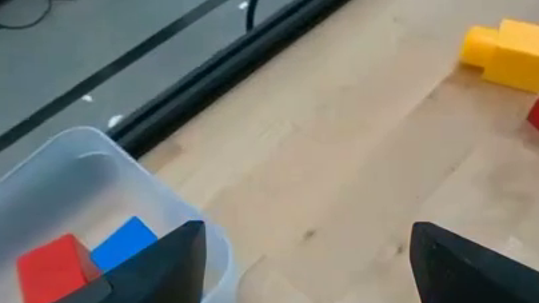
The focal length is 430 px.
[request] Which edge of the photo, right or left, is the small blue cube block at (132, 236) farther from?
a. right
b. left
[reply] a.
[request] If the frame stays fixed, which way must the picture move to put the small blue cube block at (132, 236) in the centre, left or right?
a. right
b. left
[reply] a.
